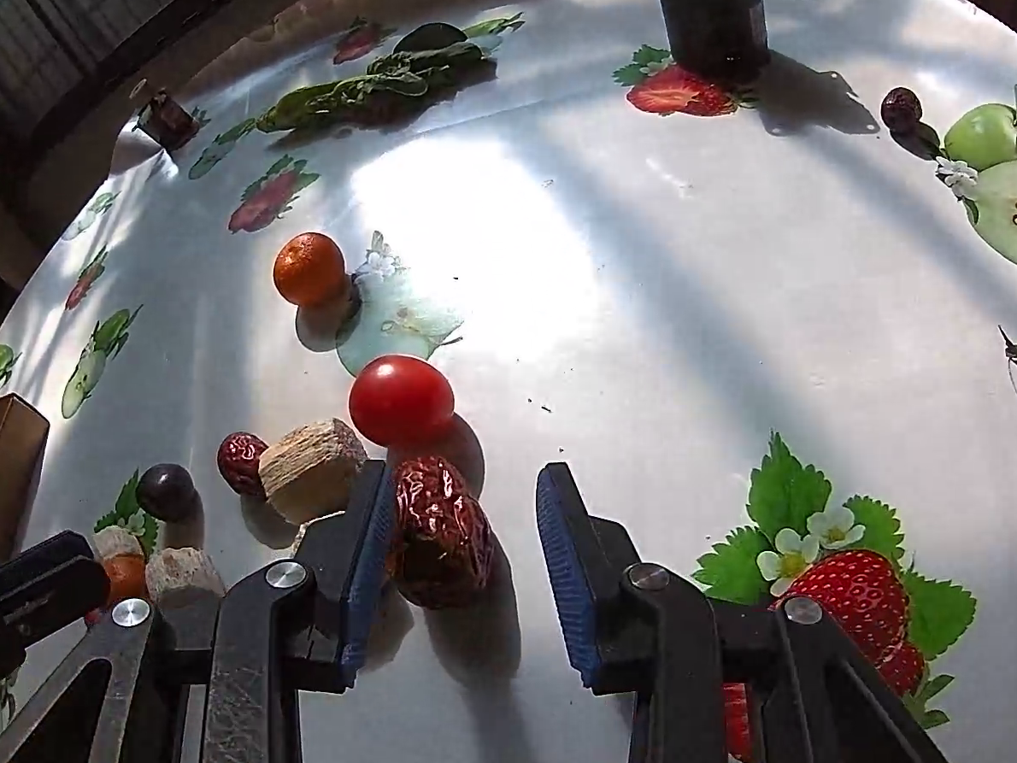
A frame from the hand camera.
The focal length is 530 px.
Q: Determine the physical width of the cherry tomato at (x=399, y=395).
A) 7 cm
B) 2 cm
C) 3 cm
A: C
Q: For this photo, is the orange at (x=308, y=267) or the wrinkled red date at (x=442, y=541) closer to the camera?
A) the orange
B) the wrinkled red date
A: B
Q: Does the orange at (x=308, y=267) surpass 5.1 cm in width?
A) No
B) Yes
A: A
